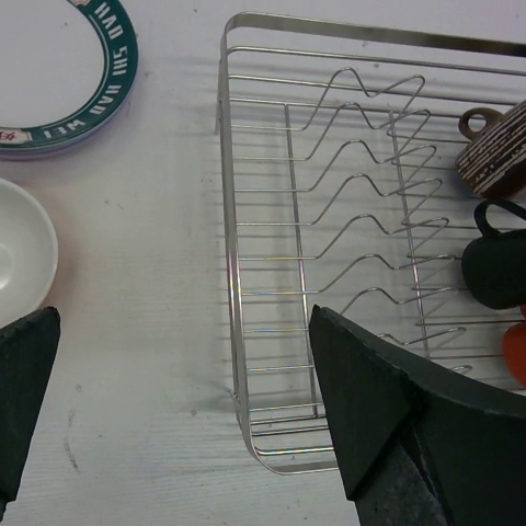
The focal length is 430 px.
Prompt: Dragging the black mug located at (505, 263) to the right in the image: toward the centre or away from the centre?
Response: away from the centre

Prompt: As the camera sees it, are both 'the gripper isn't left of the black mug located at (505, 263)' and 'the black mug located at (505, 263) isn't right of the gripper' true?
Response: no

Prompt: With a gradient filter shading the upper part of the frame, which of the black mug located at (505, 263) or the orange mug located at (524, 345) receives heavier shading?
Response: the black mug

